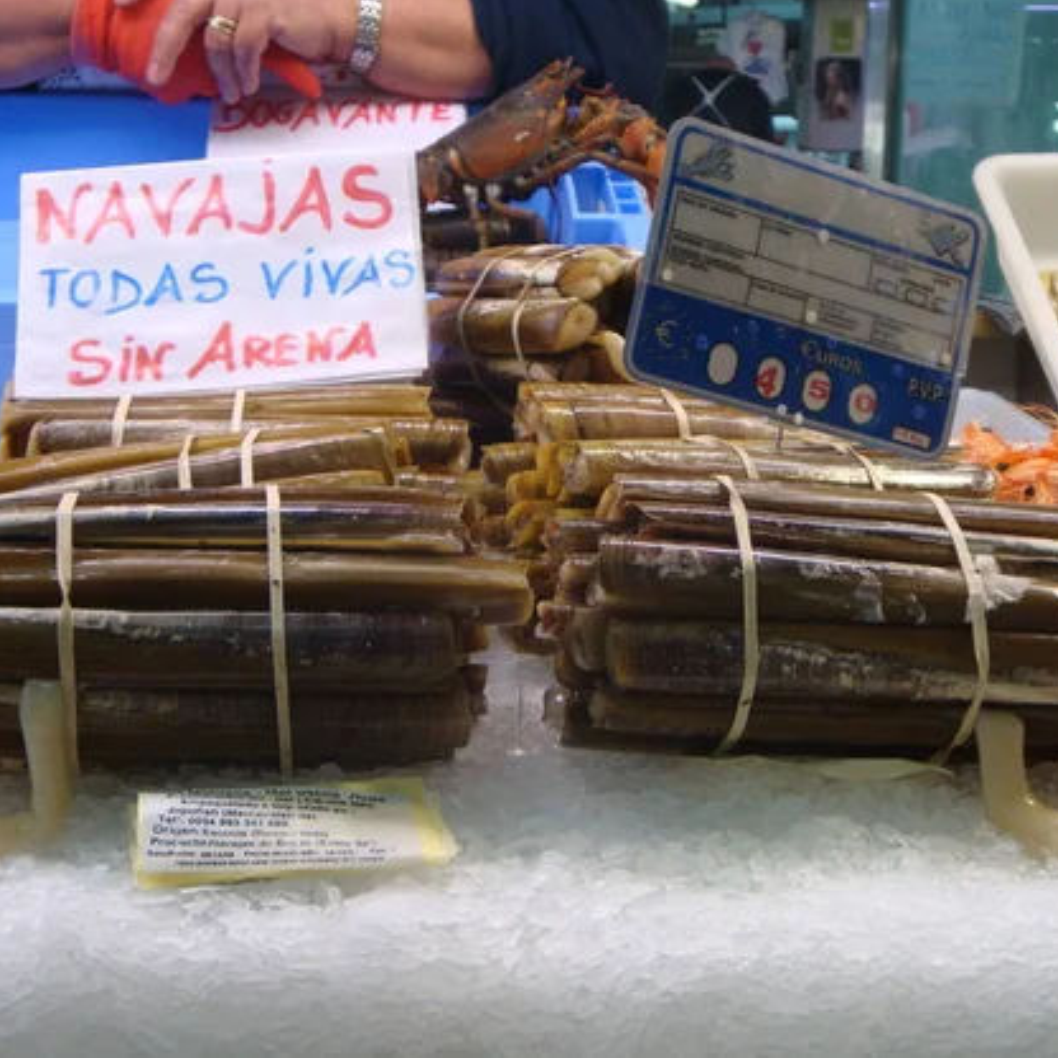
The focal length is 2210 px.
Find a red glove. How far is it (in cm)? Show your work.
Location: (138, 31)
Endpoints: (75, 6), (316, 97)
Apparent size = sqrt((316 - 75)^2 + (97 - 6)^2) = 258 px
Physical size: about 11.1 cm
Distance = focal length * physical size / apparent size = 2210 * 11.1 / 258 = 95.1 cm
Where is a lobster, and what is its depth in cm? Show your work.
Location: (535, 151)
Endpoints: (420, 189), (647, 113)
Apparent size = sqrt((647 - 420)^2 + (189 - 113)^2) = 239 px
Physical size: about 9.4 cm
Distance = focal length * physical size / apparent size = 2210 * 9.4 / 239 = 86.9 cm
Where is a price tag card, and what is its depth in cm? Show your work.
Location: (219, 275)
Endpoints: (21, 291), (418, 260)
Apparent size = sqrt((418 - 21)^2 + (291 - 260)^2) = 398 px
Physical size: about 12.3 cm
Distance = focal length * physical size / apparent size = 2210 * 12.3 / 398 = 68.3 cm
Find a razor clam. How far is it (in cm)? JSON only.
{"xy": [232, 581], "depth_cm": 55.8}
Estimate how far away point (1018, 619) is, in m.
0.569
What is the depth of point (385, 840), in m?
0.548
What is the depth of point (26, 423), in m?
0.652
